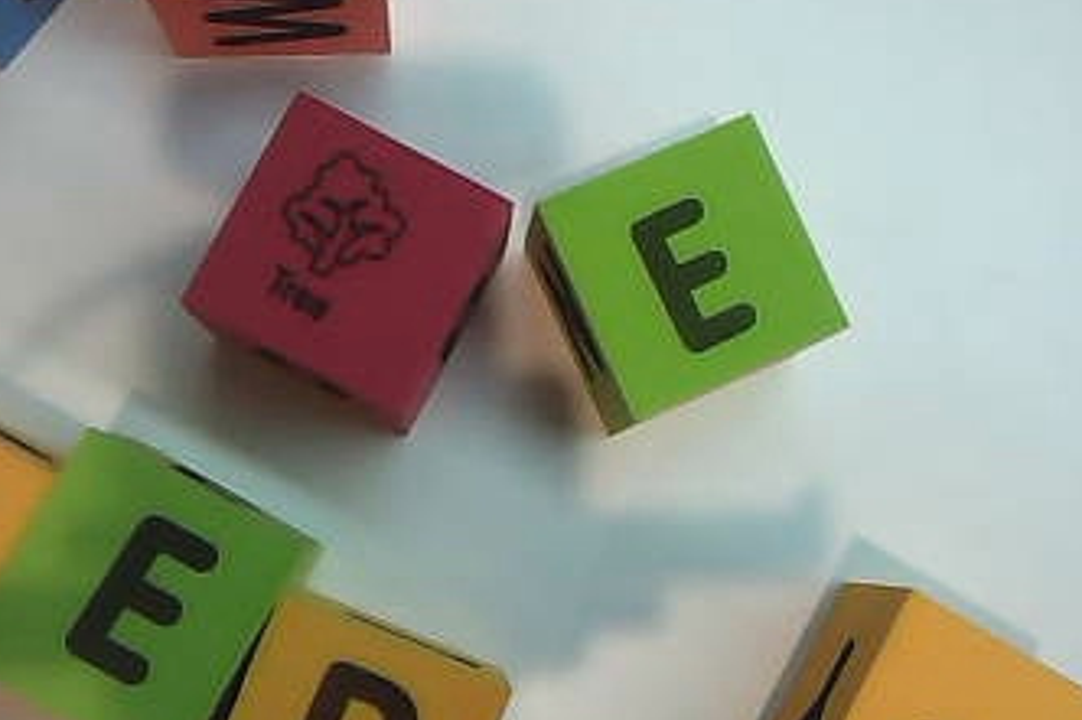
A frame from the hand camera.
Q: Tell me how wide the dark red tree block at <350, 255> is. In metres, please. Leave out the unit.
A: 0.052
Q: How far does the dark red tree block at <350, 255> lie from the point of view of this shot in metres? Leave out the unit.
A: 0.301
